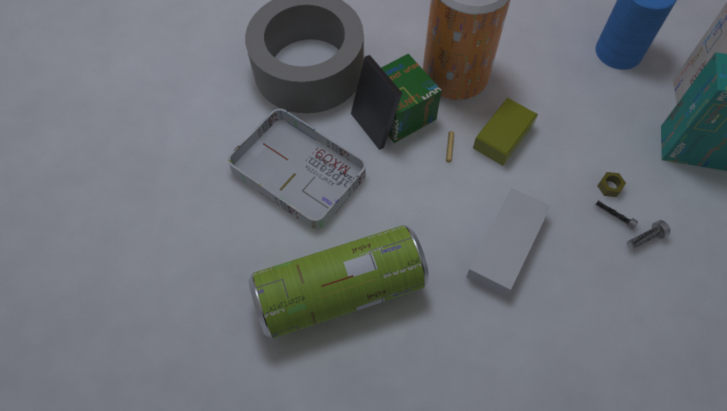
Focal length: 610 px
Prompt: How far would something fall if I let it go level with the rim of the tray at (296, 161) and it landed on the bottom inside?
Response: Roughly 0.015 m.

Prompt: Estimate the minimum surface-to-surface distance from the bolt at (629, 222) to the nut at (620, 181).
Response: Roughly 0.010 m.

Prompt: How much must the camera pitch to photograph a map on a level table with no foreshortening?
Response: Roughly 27 deg.

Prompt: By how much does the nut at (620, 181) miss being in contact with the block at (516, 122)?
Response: Roughly 0.078 m.

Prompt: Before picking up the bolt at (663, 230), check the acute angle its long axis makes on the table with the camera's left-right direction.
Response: Roughly 27 deg.

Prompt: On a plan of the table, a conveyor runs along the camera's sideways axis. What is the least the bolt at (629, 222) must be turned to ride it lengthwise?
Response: Roughly 38 deg.

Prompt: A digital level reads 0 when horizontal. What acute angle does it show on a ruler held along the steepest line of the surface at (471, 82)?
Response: Roughly 90 deg.

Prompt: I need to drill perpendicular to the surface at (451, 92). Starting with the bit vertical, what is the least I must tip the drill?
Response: Roughly 90 deg.

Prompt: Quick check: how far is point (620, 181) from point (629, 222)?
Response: Roughly 0.039 m.

